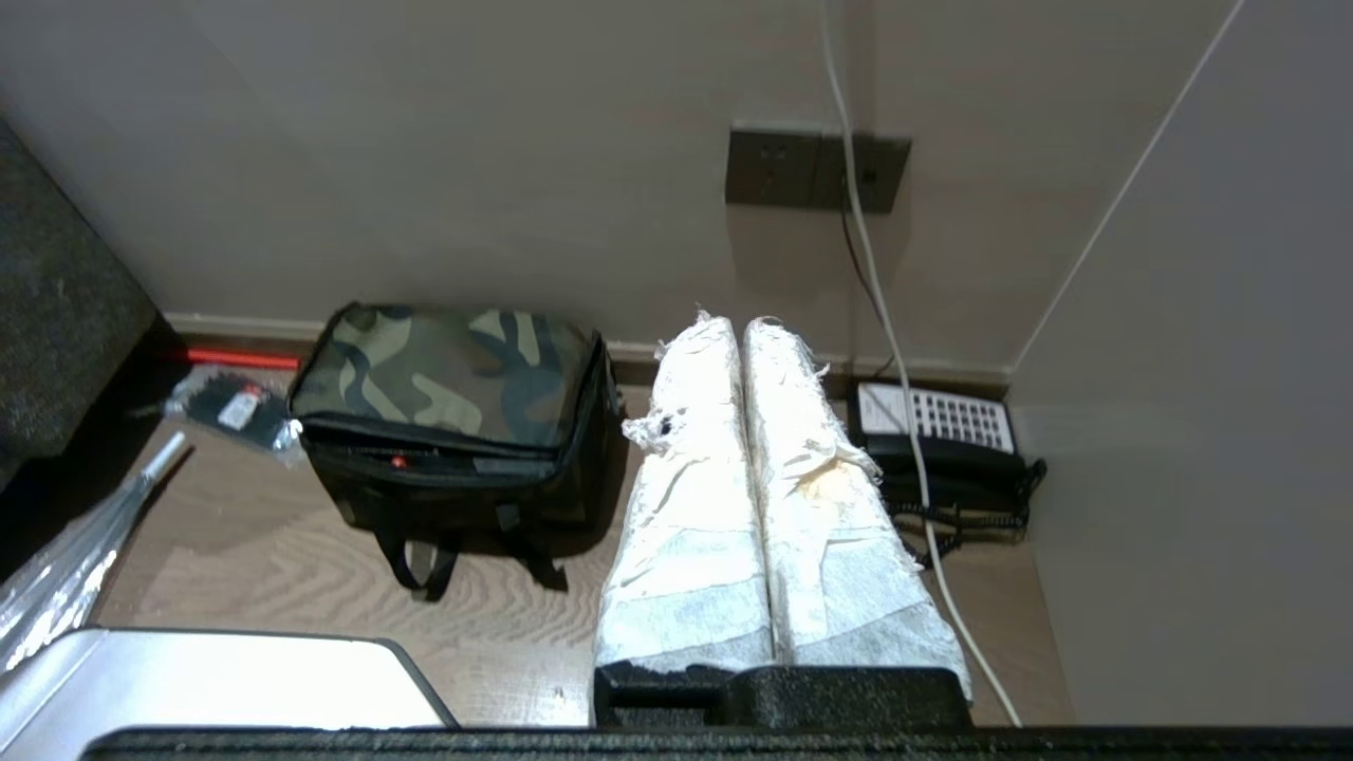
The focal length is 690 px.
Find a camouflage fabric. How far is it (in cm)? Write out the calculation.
Pixel: (467, 371)
Endpoints: (316, 354), (578, 385)
Size in the image = √((578 − 316)² + (385 − 354)²) = 264 px
Actual size ≈ 30.3 cm
Depth = focal length × actual size / size in the image = 690 × 30.3 / 264 = 79.2 cm
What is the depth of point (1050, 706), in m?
0.73
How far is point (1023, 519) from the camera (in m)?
0.83
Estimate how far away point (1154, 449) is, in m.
0.63
